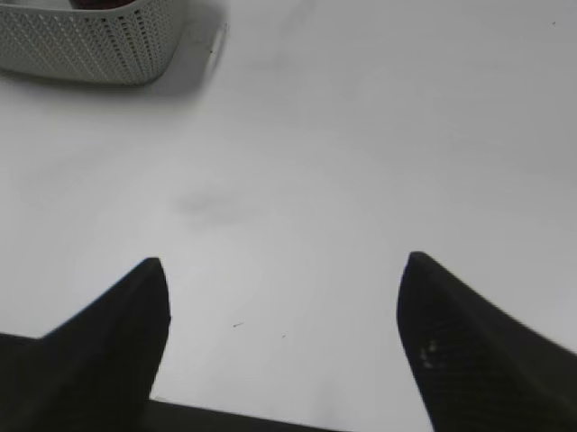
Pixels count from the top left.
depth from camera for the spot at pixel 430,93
roughly 37.6 centimetres

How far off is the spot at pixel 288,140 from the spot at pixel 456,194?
roughly 13.6 centimetres

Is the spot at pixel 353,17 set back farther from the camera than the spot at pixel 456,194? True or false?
true

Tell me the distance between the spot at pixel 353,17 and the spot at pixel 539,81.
roughly 17.3 centimetres

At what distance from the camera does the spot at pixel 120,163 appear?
roughly 35.2 centimetres

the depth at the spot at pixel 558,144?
roughly 34.9 centimetres

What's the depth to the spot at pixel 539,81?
roughly 37.9 centimetres

